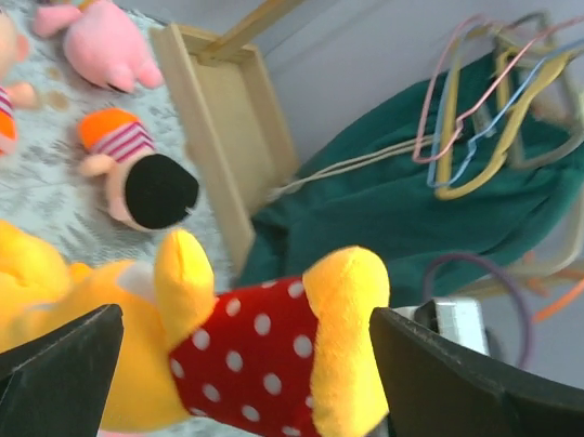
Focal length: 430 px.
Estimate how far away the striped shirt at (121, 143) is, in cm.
53.0
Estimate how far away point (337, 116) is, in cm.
85.9
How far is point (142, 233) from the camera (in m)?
0.58
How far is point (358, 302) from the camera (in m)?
0.17
